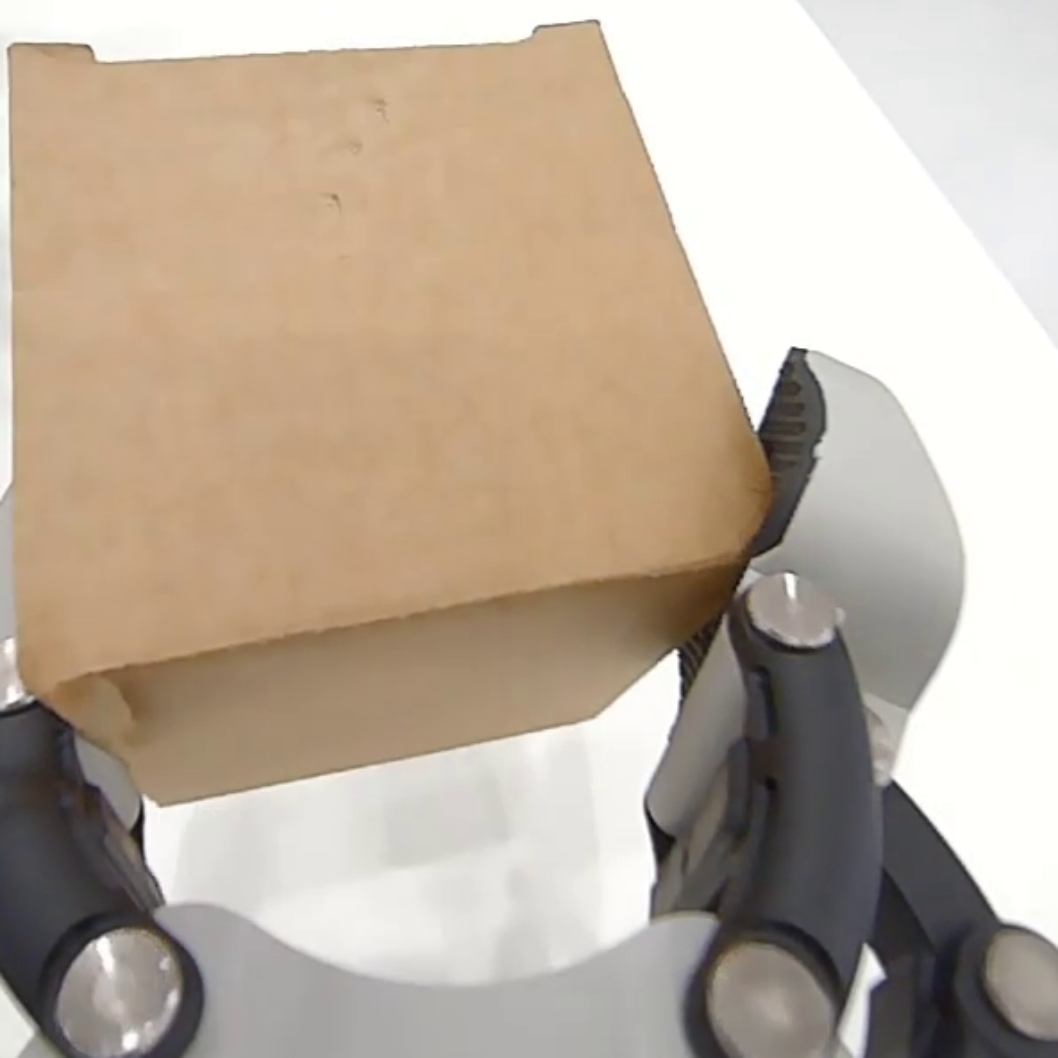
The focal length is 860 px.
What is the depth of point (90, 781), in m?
0.08
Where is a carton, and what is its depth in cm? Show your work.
Position in the image: (347, 331)
Edge pixels: (14, 426), (740, 398)
Span in pixels = sqrt((740 - 14)**2 + (426 - 398)**2) = 727 px
Actual span ~ 7.7 cm
Depth = focal length * actual span / span in pixels = 860 * 7.7 / 727 = 9.1 cm
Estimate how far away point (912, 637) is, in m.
0.08
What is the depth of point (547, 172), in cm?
10.9
